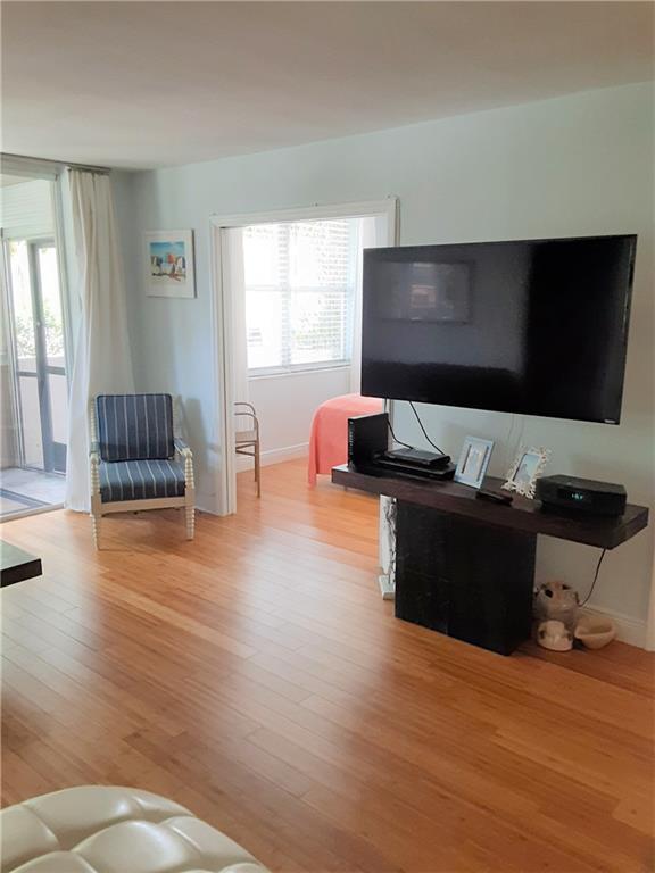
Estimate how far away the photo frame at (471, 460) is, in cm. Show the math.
Endpoints: (480, 438), (467, 486)
Real span ≈ 24.4 cm
Span in pixels = √((480 − 467)² + (486 − 438)²) = 50 px
Focal length ≈ 680 px
Depth = focal length × real span ÷ span in pixels = 680 × 24.4 ÷ 50 = 331.8 cm
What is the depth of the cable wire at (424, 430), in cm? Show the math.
Endpoints: (409, 401), (444, 455)
Real span ≈ 34.2 cm
Span in pixels = √((444 − 409)² + (455 − 401)²) = 64 px
Depth = focal length × real span ÷ span in pixels = 680 × 34.2 ÷ 64 = 363.4 cm
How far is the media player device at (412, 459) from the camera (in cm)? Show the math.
Endpoints: (385, 452), (450, 462)
Real span ≈ 34.0 cm
Span in pixels = √((450 − 385)² + (462 − 452)²) = 66 px
Depth = focal length × real span ÷ span in pixels = 680 × 34.0 ÷ 66 = 350.3 cm
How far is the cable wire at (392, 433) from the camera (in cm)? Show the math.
Endpoints: (385, 414), (411, 449)
Real span ≈ 23.9 cm
Span in pixels = √((411 − 385)² + (449 − 414)²) = 44 px
Depth = focal length × real span ÷ span in pixels = 680 × 23.9 ÷ 44 = 369.4 cm
